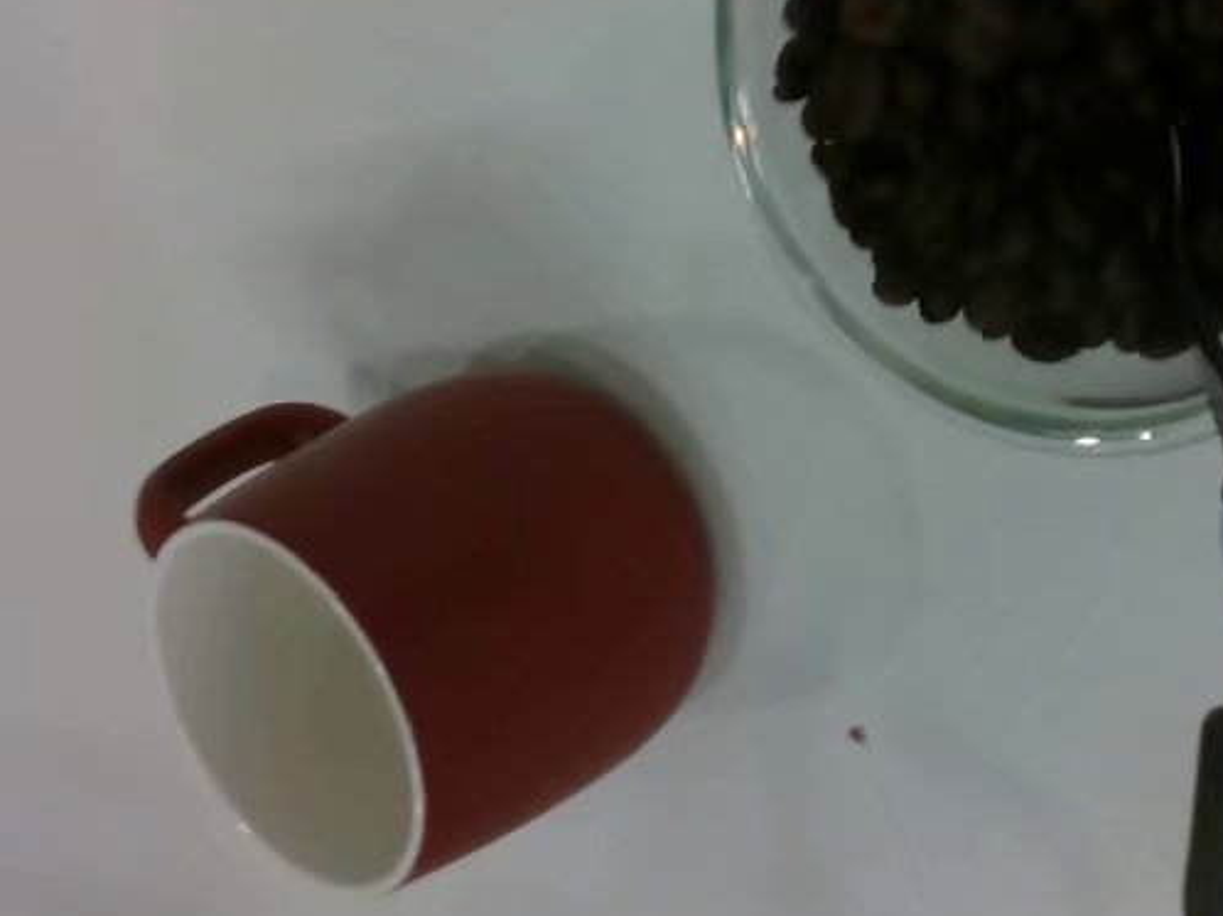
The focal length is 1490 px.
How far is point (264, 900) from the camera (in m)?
0.51
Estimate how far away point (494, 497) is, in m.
0.29
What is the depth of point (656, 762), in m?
0.36
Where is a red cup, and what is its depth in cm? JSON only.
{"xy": [438, 620], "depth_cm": 26.7}
